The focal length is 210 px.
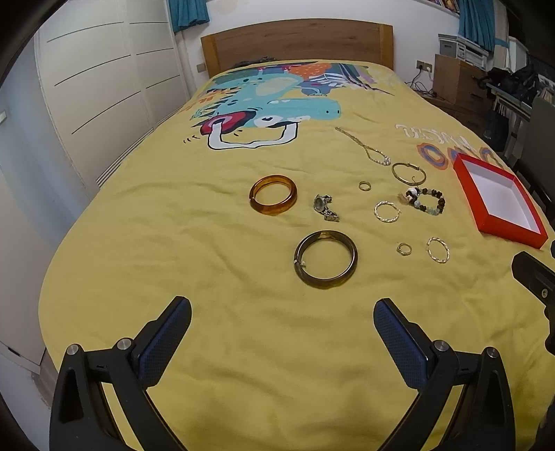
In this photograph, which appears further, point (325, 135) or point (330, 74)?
point (330, 74)

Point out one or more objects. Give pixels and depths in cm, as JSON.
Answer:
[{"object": "yellow printed bedspread", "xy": [215, 264], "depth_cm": 27.0}]

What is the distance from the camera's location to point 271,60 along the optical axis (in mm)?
1341

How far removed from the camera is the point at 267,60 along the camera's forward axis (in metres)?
1.342

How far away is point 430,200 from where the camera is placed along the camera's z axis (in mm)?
285

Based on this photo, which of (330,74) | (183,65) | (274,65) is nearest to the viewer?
(330,74)

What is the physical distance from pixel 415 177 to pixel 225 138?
46.1cm

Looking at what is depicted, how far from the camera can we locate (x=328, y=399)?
0.145 m

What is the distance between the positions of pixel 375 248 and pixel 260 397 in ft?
0.707

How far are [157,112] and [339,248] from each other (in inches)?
63.68

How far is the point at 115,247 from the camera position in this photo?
327 millimetres

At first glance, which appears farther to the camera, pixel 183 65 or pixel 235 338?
pixel 183 65

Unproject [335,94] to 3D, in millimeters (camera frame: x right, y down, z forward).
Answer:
(239, -556, 756)

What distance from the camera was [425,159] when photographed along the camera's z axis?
1.202 ft

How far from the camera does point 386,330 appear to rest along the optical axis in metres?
0.085

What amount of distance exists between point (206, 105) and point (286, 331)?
1.018 meters

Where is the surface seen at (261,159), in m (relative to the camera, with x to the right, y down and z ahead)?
(-0.032, -0.133, 0.417)

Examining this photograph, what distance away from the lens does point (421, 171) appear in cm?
33.8
